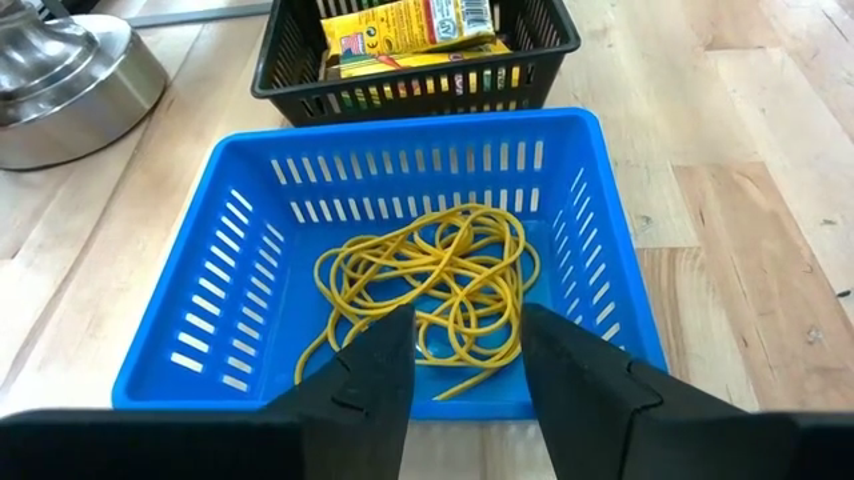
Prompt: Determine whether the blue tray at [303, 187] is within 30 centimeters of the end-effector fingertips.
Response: Yes

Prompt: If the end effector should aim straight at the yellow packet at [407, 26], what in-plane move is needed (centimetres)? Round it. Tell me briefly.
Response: Approximately 2 centimeters to the left and 9 centimeters up.

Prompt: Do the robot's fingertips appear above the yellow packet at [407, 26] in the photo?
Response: No.

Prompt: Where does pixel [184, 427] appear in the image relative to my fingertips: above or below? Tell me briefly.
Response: Pixel [184, 427] appears below the fingertips in the image.

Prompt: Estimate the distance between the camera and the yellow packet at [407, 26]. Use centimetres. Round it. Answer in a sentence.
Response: That's 23 centimeters.

